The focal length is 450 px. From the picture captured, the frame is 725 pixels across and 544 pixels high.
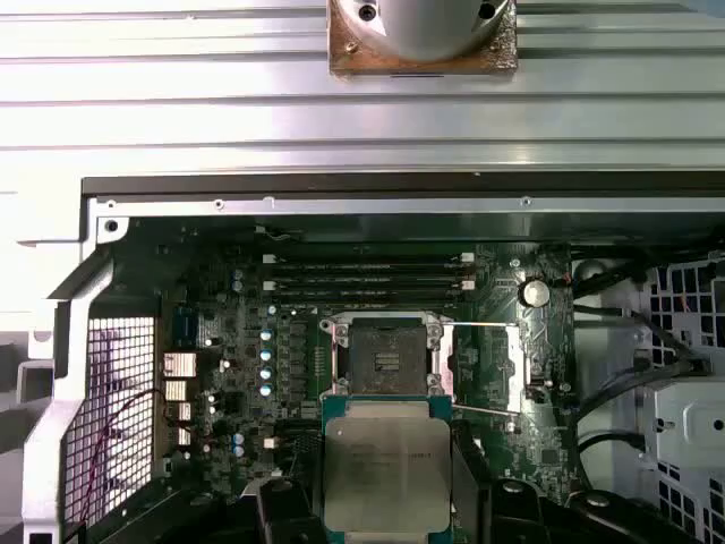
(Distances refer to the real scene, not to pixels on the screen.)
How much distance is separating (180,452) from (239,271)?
14.1cm

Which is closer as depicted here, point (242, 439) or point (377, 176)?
point (377, 176)

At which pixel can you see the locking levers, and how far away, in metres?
[482, 324], 0.343 metres

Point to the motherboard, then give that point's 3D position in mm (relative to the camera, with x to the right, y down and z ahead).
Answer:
[228, 375], at (-101, 76, 344)

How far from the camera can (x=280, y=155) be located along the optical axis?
378mm

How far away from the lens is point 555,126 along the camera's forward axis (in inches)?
14.79

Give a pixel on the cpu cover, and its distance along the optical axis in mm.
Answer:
(482, 365), 342 mm

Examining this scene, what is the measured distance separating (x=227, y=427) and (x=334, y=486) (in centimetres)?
21.3

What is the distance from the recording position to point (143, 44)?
384mm

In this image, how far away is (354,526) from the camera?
0.491 ft

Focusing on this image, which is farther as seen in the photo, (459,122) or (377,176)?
(459,122)

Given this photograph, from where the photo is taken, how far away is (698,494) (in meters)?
0.30

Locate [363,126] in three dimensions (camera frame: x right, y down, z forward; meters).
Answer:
(0.002, -0.127, 0.379)

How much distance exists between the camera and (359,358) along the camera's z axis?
1.118ft

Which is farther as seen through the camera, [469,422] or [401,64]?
[401,64]

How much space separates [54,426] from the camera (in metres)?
0.20

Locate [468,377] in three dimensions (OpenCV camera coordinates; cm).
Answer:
(8.2, 7.7, 34.1)

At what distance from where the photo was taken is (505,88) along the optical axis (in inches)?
14.91

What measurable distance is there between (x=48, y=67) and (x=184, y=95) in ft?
0.40

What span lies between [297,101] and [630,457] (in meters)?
0.39
